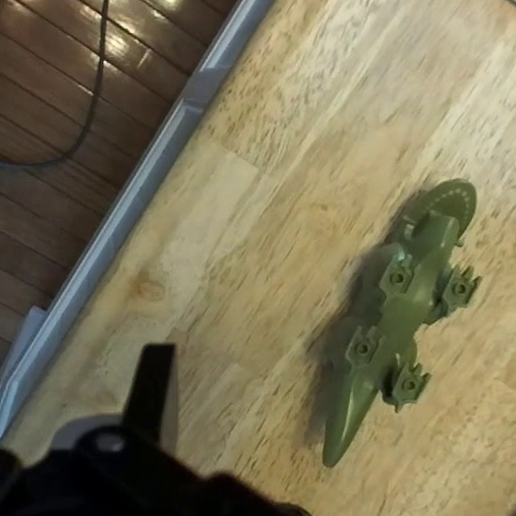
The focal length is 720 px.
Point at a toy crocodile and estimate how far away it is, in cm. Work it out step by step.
Location: (395, 325)
Edge pixels: (323, 463), (468, 183)
Apparent size = √((468 − 323)² + (463 − 183)²) = 315 px
Actual size ≈ 16.7 cm
Distance = focal length × actual size / apparent size = 720 × 16.7 / 315 = 38.2 cm
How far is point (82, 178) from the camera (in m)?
1.280
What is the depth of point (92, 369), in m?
0.402
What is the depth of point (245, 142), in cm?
38.0
